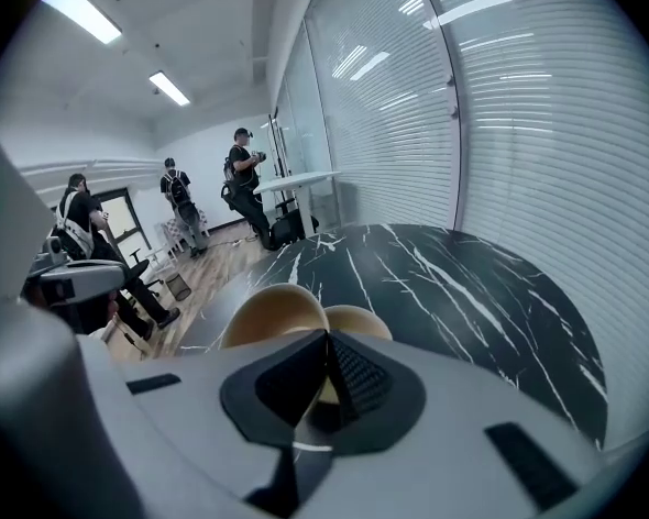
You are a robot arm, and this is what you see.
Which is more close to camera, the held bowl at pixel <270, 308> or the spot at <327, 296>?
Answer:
held bowl at pixel <270, 308>
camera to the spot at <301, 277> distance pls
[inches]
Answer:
15.3
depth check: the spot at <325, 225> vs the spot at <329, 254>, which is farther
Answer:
spot at <325, 225>
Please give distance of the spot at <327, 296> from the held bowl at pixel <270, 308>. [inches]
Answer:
6.8
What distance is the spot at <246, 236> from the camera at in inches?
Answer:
115.4
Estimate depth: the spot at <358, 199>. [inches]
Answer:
45.1
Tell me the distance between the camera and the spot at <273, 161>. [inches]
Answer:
122.3
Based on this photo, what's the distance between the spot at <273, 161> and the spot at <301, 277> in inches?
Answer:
142.0
